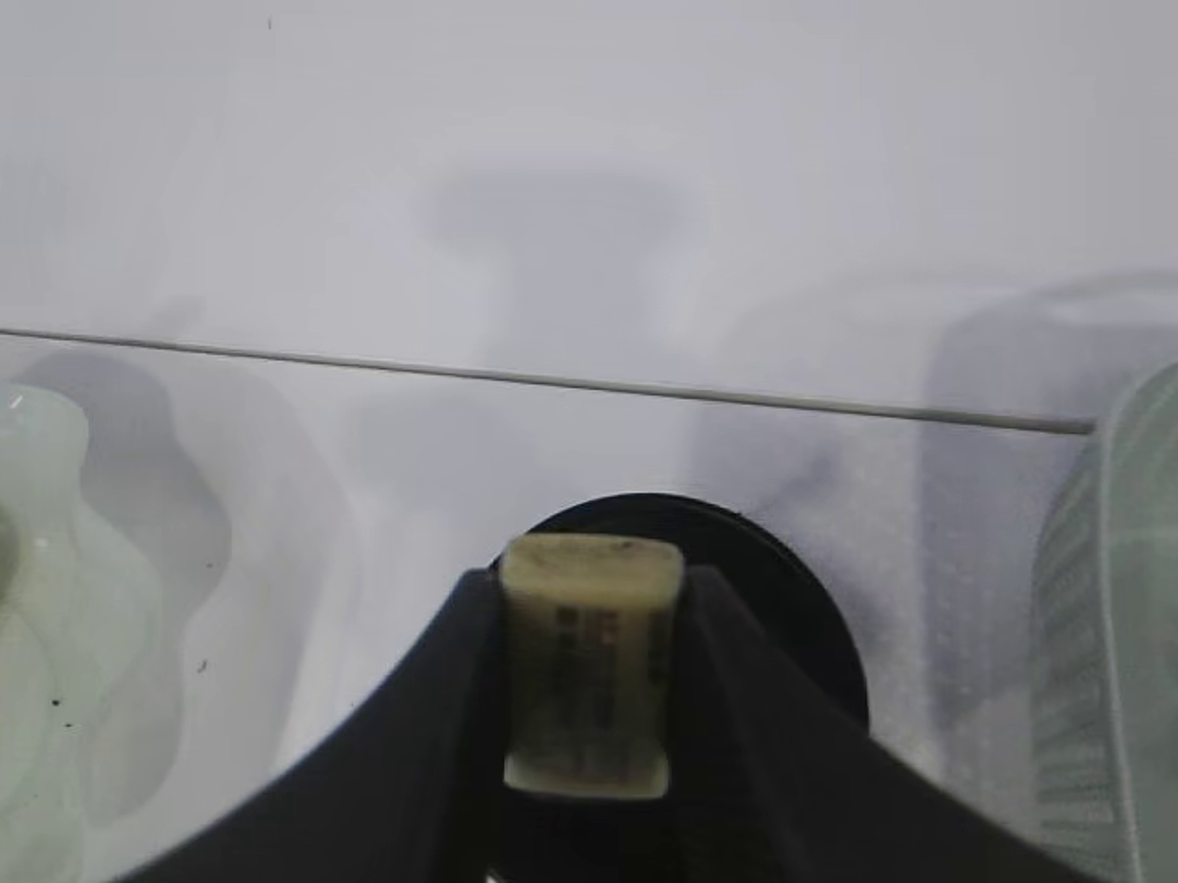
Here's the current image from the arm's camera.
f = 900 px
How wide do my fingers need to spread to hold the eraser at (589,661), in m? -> 0.019m
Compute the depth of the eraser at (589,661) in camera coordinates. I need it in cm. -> 10.9cm
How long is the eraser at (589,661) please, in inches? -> 1.3in
